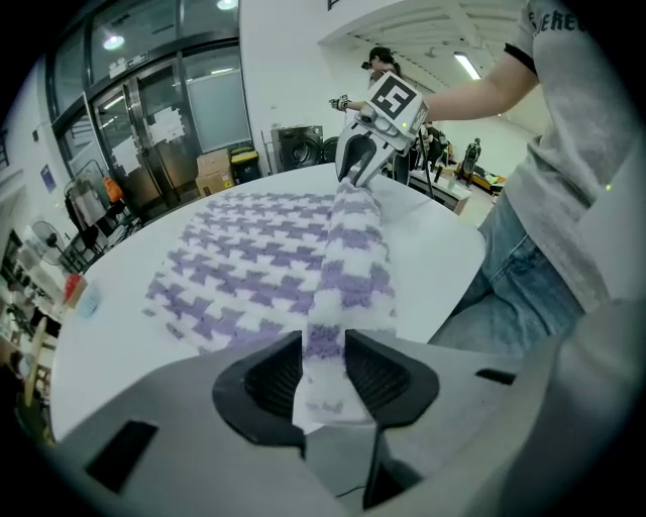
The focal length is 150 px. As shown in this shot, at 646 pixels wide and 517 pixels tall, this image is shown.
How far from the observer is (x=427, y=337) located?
0.134 metres

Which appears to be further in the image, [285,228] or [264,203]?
[264,203]

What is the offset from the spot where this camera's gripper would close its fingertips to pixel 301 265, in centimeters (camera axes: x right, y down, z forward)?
(-3.8, -4.2, 8.3)

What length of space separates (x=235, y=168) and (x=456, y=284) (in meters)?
2.983

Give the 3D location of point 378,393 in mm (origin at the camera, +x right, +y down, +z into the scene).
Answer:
(31, 79, 68)

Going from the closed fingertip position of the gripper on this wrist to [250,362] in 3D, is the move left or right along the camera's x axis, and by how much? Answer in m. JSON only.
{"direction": "left", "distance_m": 0.043}

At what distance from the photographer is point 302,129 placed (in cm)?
184.8

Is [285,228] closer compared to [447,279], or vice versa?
[447,279]

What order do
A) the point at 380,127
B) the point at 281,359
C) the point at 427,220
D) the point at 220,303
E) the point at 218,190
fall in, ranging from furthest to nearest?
the point at 218,190 > the point at 427,220 > the point at 380,127 > the point at 220,303 > the point at 281,359

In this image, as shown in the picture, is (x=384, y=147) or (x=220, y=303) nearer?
(x=220, y=303)

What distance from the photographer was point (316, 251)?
21.0 centimetres

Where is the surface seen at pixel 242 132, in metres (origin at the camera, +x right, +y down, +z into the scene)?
(-1.515, -2.285, 2.175)

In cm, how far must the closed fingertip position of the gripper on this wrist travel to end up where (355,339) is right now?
2.1

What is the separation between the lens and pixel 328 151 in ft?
6.502

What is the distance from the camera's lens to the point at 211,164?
1886mm

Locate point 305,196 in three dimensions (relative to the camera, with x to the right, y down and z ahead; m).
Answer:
(-0.045, -0.138, 0.340)

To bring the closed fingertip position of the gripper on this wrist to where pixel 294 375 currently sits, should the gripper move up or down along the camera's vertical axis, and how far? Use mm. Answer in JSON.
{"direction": "down", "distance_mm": 30}

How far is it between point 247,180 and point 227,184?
42.7cm

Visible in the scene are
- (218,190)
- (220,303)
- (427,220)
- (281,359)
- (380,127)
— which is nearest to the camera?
(281,359)

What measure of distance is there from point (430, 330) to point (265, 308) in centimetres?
18.1

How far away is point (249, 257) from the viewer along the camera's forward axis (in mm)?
204

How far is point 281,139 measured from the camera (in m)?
1.857

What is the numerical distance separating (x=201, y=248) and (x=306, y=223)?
0.188m

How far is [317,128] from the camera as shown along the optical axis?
1.901 m

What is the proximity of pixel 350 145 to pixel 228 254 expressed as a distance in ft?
0.933

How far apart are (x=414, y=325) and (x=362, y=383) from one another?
3.73 inches

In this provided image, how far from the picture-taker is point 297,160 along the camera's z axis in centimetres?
219.6
